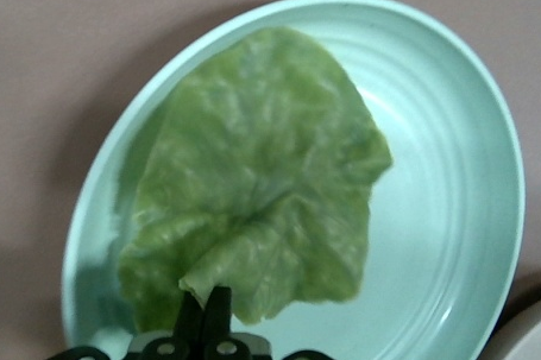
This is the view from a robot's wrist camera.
Input: To put the leaf where the plate @ column 446, row 220 is, should it go right or left in the photo?
Output: Right.
Input: Is the leaf broader than 10 centimeters? Return a boolean.
Output: False
